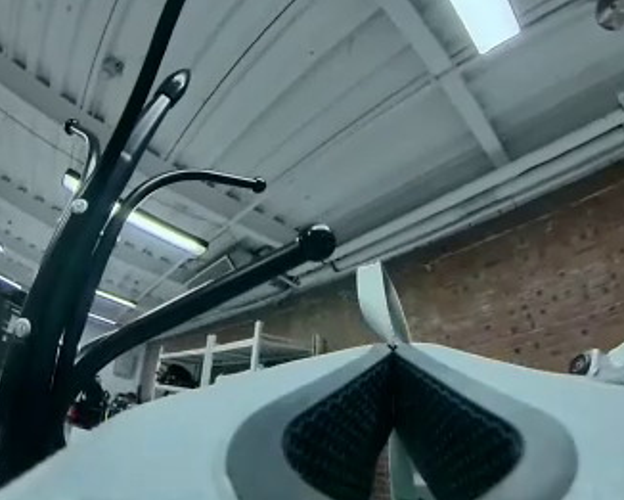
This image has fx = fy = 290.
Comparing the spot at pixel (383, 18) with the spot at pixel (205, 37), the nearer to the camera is the spot at pixel (383, 18).
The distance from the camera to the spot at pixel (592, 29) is 2.5 feet.
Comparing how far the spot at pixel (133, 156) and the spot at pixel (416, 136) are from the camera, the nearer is the spot at pixel (133, 156).
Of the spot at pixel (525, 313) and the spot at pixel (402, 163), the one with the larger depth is the spot at pixel (402, 163).
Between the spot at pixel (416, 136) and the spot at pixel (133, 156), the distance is 5.8 feet.
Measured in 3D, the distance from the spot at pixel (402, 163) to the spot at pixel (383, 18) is 3.4 feet.
